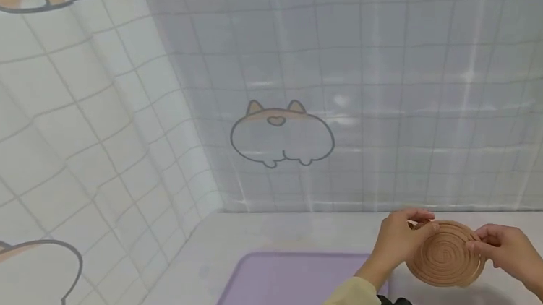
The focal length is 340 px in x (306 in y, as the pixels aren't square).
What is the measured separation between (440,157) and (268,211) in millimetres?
437

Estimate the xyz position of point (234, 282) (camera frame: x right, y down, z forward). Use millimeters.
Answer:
(-68, 273, 666)

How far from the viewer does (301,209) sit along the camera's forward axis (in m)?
0.807

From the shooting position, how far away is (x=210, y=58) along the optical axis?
0.632 metres

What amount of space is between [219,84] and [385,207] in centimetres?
44.7

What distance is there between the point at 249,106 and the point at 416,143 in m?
0.325

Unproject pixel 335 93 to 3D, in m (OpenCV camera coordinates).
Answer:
(0.113, -0.117, 0.596)

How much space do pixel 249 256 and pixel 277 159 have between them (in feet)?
0.765

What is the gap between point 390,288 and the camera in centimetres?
55.9

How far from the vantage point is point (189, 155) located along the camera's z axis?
785mm

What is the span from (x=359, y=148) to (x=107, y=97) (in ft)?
1.380

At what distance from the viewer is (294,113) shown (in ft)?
2.100

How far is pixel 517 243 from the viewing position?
1.258 ft

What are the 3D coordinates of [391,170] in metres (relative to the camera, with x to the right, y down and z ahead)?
(0.245, 0.042, 0.662)

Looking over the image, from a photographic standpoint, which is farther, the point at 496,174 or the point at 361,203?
the point at 361,203

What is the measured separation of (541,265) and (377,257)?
20.8 cm

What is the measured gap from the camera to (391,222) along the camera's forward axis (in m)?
0.456

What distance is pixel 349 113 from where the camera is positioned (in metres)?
0.610

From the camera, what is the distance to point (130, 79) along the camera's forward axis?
0.615m
